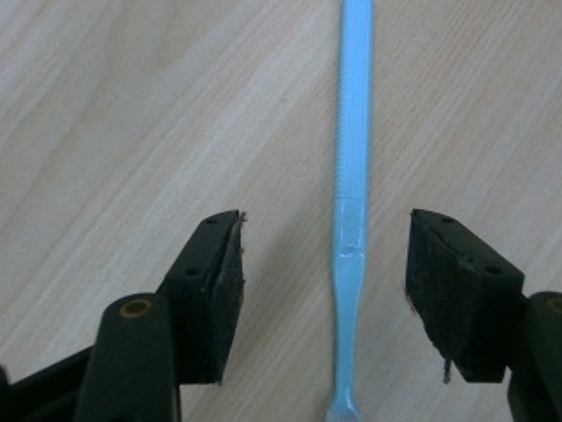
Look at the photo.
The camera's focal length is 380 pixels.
**Which one's further back, pixel x=360, y=41 or pixel x=443, y=333?**
Pixel x=360, y=41, by depth.

**Give me the depth of pixel x=490, y=65.**
That's 151 mm.

**What's the camera depth reading for the toothbrush seen at x=350, y=220?**
Depth: 141 mm.

**Pixel x=264, y=341 is how far from the camera?**
139 mm from the camera.

**At what distance from the camera does pixel x=243, y=67 appear?**
I'd estimate 150 mm.

